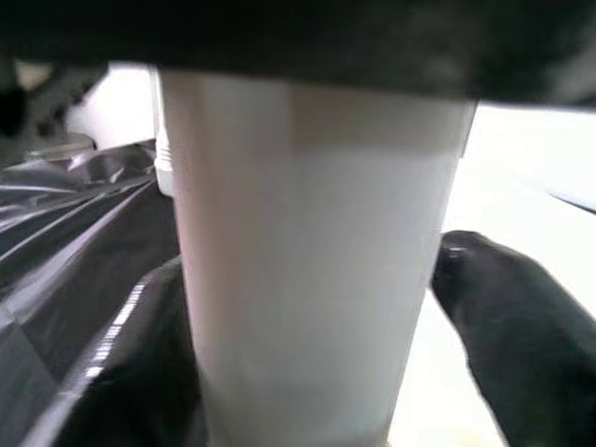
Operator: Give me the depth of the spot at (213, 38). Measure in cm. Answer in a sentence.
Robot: The spot at (213, 38) lies at roughly 4cm from the camera.
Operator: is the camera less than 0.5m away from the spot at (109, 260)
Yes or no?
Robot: yes
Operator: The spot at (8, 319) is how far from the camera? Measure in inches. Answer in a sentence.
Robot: The spot at (8, 319) appears at a camera distance of 10in.
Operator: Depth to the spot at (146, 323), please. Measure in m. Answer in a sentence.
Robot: The spot at (146, 323) has a depth from the camera of 0.06m.
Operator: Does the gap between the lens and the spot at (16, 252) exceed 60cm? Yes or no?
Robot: no
